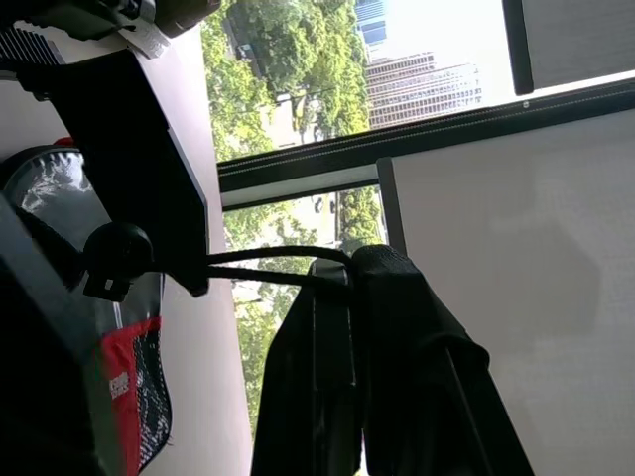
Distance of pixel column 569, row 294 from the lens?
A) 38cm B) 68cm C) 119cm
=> B) 68cm
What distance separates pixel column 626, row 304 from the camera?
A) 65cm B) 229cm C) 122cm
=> A) 65cm
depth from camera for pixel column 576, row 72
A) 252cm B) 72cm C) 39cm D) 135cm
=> B) 72cm
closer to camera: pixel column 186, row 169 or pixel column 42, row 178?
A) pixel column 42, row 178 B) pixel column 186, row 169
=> B) pixel column 186, row 169
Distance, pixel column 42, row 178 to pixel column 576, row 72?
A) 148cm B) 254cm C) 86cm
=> C) 86cm
